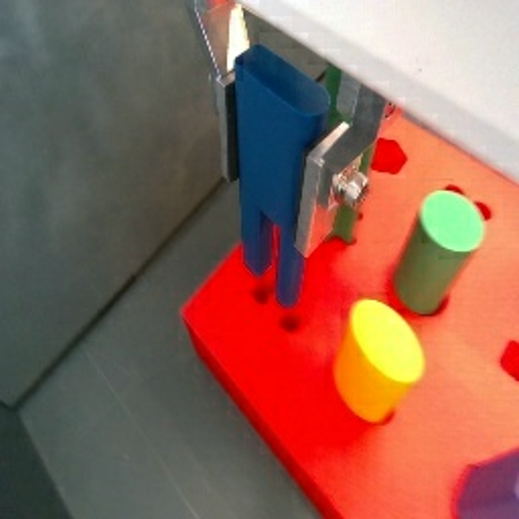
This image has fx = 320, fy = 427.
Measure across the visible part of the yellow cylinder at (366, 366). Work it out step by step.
Real size: about 5.3 cm
Edges: (341, 397), (404, 320)
Apparent size = sqrt((404 - 341)^2 + (397 - 320)^2) = 99 px
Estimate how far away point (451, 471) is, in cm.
16.2
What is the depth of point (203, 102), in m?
0.309
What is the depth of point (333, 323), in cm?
20.1
